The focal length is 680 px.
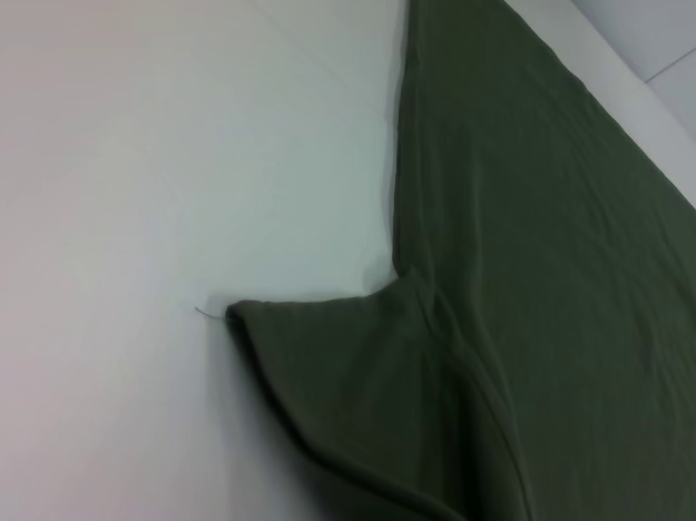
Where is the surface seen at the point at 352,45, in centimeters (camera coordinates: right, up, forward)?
(0.2, 11.8, 37.3)

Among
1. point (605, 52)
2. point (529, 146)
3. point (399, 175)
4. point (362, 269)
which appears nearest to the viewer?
point (362, 269)

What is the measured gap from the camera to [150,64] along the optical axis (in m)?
0.248

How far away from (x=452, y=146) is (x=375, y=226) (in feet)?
0.386

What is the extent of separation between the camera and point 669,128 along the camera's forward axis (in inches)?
35.93

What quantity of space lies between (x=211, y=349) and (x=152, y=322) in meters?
0.020

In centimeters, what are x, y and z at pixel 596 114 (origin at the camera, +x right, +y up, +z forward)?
(23.8, 14.1, 66.0)

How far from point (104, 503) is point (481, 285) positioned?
219 millimetres

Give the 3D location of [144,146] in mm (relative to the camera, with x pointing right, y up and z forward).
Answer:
(-68, 38, 226)

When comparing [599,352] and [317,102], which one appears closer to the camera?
[317,102]

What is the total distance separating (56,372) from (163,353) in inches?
1.23

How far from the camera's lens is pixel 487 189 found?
401 millimetres

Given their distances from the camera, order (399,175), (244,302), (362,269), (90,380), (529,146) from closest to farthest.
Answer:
(90,380), (244,302), (362,269), (399,175), (529,146)

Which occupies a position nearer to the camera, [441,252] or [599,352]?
[441,252]

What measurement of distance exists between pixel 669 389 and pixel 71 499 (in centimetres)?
40.1

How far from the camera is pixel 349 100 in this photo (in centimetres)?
34.1

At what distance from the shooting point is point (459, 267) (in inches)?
13.01

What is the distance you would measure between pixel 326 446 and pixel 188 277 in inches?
2.76

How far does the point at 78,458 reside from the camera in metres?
0.163

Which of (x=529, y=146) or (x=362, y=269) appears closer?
(x=362, y=269)

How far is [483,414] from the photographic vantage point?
284 millimetres

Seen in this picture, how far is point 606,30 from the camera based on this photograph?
89.8cm

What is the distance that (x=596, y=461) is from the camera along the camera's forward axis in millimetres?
333
